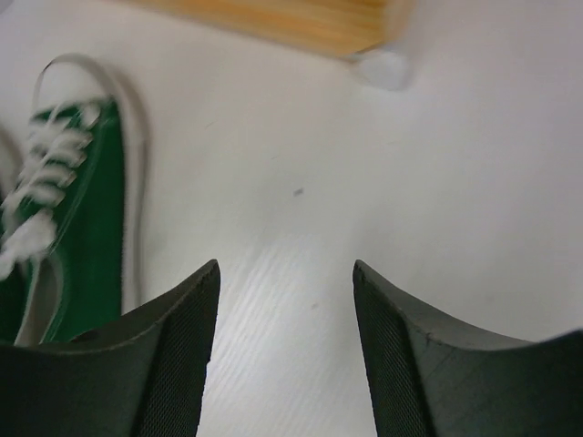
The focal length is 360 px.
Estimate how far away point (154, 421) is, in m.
0.076
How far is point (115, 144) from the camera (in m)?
0.288
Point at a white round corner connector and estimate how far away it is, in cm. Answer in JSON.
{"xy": [385, 68], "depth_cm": 26.8}
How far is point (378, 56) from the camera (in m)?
0.261
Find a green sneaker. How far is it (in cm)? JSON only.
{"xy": [74, 202], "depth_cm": 26.0}
